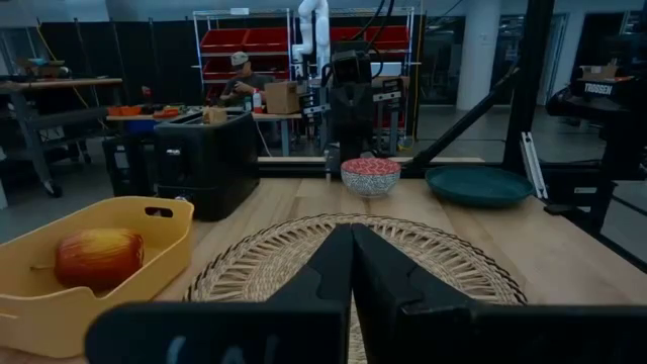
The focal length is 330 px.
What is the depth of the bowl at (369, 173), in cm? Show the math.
Physical size ≈ 10.9 cm
Edges: (342, 177), (398, 177)
Size in pixels = 398 − 342 = 56 px
Distance from the camera = focal length × physical size / size in pixels = 330 × 10.9 / 56 = 64.2 cm
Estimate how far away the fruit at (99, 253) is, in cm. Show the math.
Physical size ≈ 7.0 cm
Edges: (99, 229), (99, 290)
Size in pixels = 290 − 229 = 61 px
Distance from the camera = focal length × physical size / size in pixels = 330 × 7.0 / 61 = 37.9 cm
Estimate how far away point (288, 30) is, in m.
4.227
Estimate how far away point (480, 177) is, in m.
0.714
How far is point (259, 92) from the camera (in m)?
2.933
